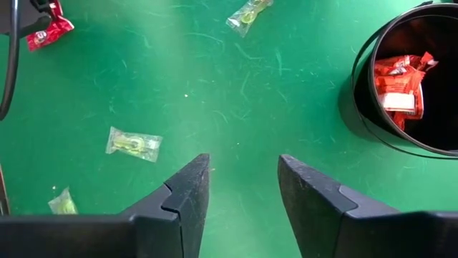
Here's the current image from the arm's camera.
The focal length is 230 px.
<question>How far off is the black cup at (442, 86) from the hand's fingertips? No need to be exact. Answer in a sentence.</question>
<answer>Measured at the fingertips, my distance to the black cup at (442, 86) is 32 cm.</answer>
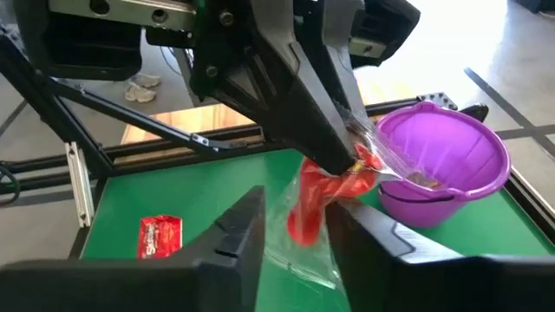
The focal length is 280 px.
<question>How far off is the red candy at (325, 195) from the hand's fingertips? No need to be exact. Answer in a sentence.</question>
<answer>Measured at the fingertips, my distance to the red candy at (325, 195) is 1 cm.</answer>
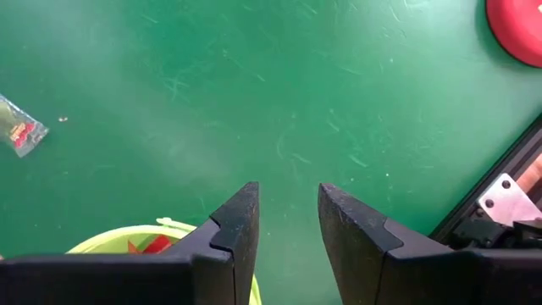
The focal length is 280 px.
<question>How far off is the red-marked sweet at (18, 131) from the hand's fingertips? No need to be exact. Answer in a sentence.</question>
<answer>Measured at the fingertips, my distance to the red-marked sweet at (18, 131) is 31 cm.</answer>
